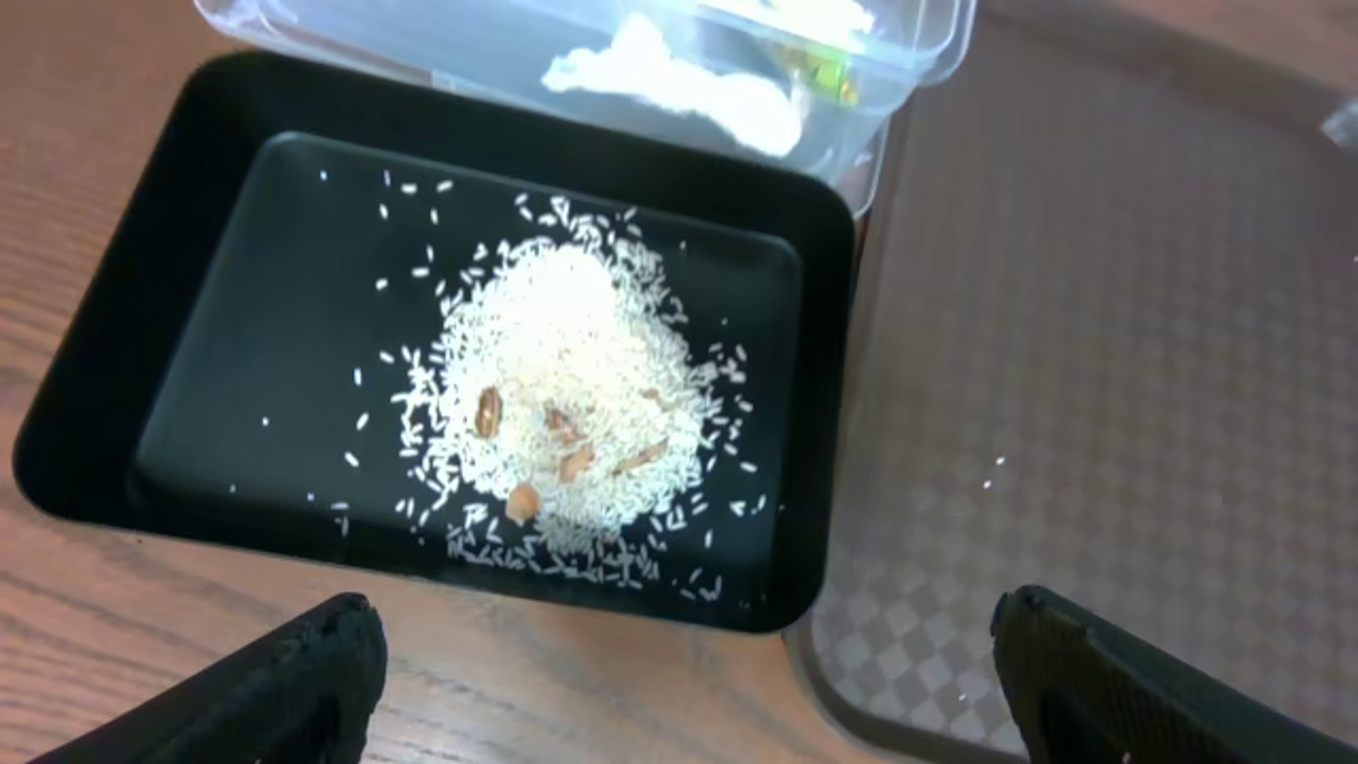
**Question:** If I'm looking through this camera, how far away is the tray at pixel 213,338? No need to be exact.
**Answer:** 28 cm.

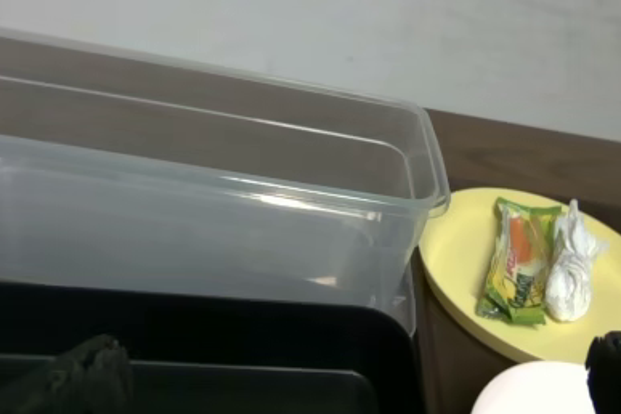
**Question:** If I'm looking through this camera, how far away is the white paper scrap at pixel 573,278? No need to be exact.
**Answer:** 35 cm.

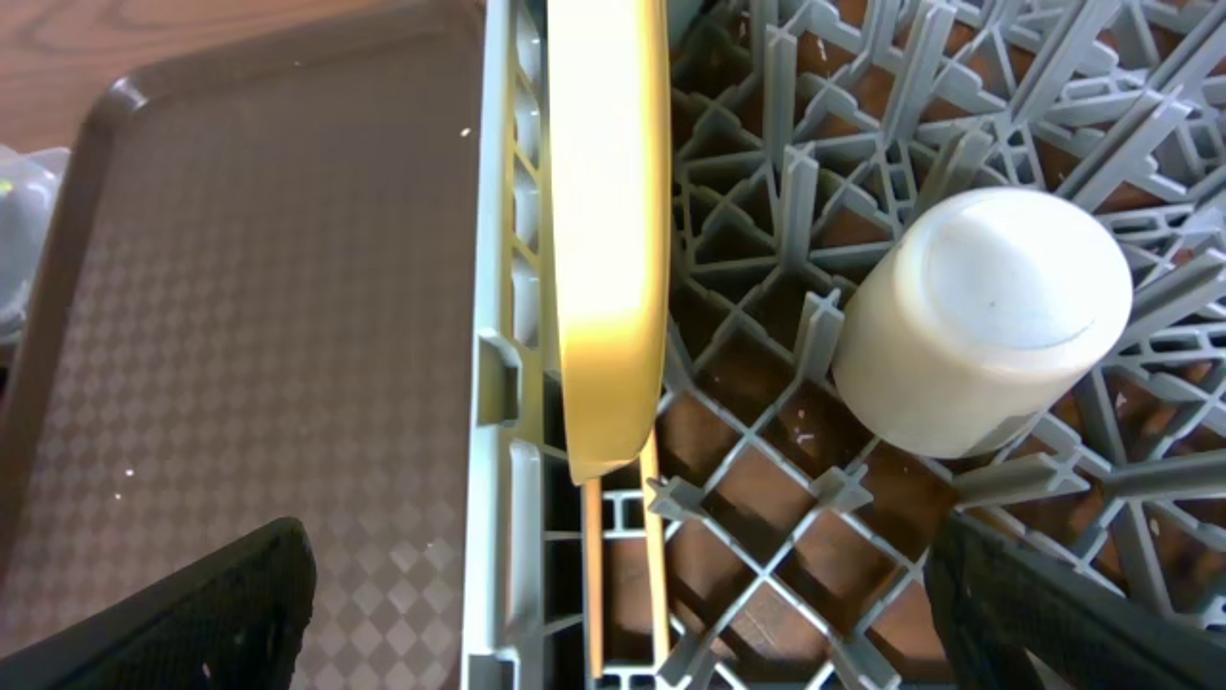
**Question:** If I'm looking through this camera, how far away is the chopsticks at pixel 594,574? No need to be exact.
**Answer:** 25 cm.

